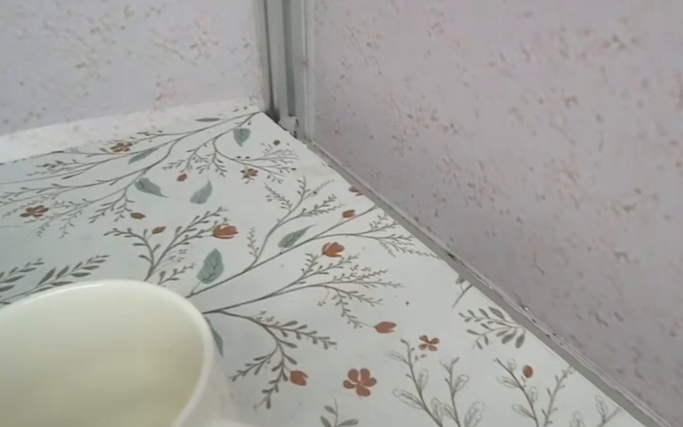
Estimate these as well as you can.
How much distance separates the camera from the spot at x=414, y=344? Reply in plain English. Around 29.5 cm.
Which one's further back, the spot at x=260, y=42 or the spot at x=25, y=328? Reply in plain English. The spot at x=260, y=42 is further.
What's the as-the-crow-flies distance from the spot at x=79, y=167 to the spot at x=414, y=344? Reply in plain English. ~29.9 cm
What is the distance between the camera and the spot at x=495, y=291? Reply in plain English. 40.8 cm or so.
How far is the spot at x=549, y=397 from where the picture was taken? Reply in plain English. 26.4 cm, roughly.
